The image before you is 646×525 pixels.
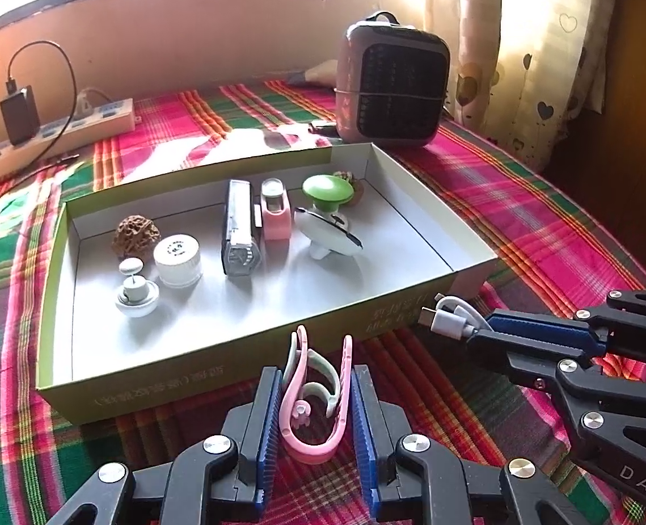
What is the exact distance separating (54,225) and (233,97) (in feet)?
1.069

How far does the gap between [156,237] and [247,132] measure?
0.199m

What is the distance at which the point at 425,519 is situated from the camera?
5.2 cm

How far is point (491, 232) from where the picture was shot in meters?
0.271

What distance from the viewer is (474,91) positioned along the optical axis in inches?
18.22

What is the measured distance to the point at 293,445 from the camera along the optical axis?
97mm

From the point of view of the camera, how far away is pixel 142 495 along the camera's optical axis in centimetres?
5.7

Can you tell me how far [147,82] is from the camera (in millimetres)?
455

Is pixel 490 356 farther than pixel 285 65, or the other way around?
pixel 285 65

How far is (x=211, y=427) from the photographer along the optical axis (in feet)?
0.446

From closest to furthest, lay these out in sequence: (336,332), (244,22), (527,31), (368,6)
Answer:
(336,332), (244,22), (368,6), (527,31)

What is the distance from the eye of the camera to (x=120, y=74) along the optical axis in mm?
424

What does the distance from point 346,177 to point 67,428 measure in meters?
0.236

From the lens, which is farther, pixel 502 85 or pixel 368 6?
pixel 502 85

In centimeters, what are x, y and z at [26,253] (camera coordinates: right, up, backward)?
(-22.5, 1.2, -19.6)

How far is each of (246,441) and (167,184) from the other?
195 mm

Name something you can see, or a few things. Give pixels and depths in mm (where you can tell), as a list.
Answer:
- walnut [136, 237]: 183 mm
- cable [451, 316]
- small grey heater [391, 81]: 300 mm
- pink clip [315, 407]
- green knob [327, 192]: 221 mm
- shallow green box [224, 378]: 141 mm

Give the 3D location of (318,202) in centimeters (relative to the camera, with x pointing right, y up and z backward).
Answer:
(-0.3, 3.7, -21.8)
